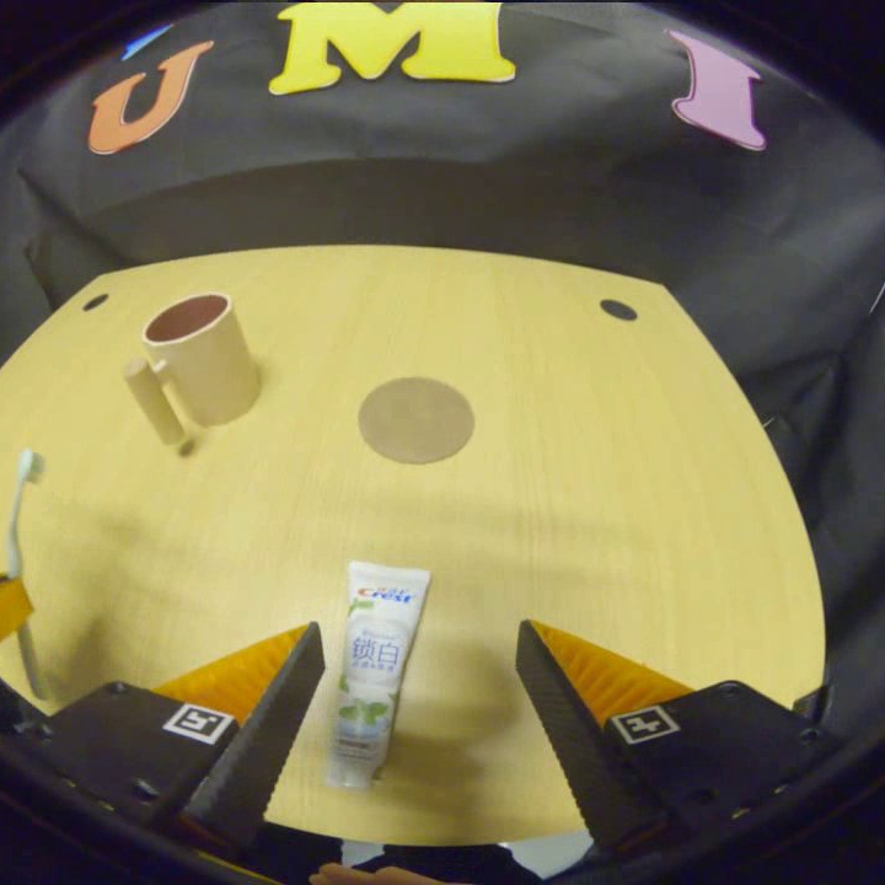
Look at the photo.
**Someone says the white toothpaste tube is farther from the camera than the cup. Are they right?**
no

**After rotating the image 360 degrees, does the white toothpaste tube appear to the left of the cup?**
no

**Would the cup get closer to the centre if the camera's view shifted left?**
yes

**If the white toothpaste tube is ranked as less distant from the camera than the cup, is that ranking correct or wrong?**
correct

